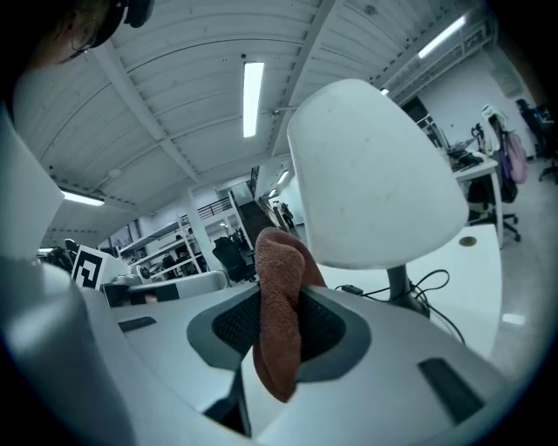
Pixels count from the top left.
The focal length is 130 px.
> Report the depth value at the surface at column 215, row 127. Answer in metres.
1.85 m
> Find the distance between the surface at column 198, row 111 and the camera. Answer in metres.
1.39 m
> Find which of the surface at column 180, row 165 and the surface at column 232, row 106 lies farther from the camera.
The surface at column 180, row 165
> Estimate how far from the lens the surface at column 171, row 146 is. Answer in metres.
1.60 m
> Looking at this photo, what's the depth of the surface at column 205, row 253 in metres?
2.68 m
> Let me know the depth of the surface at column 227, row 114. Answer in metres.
1.70 m
